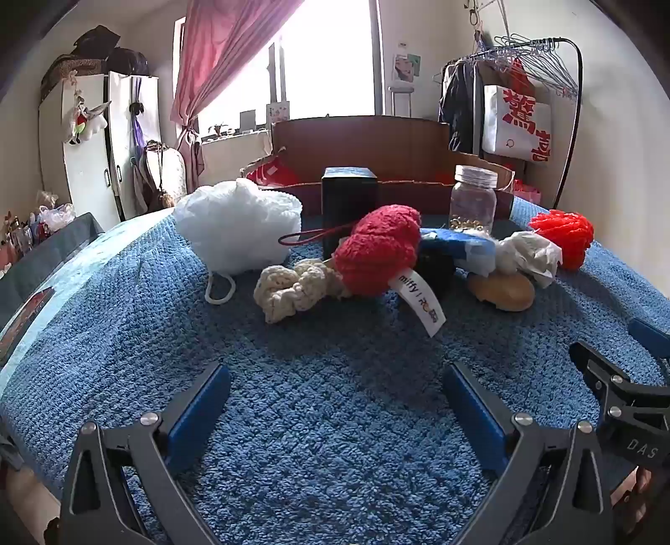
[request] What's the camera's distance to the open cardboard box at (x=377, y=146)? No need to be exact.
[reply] The depth at the open cardboard box at (x=377, y=146) is 469 mm.
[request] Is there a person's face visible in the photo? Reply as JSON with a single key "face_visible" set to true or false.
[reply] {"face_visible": false}
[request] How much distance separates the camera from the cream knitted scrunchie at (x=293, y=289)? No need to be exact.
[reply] The depth of the cream knitted scrunchie at (x=293, y=289) is 136 mm.
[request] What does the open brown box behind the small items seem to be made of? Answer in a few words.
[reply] Cardboard
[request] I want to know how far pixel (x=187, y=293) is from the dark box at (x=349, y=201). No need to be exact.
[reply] The distance separating pixel (x=187, y=293) and the dark box at (x=349, y=201) is roughly 138 mm.
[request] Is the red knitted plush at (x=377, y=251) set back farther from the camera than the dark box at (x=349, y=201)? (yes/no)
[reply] no
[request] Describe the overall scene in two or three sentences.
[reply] The photo shows a bright, lived-in room with a textured blue cover spread over a large surface and a cluster of small items on it. Behind them are a window with a pink curtain, white cabinets on the left and a rack of hangers and bags on the right. Dark gripper jaws with blue pads reach in from the bottom and right edges.
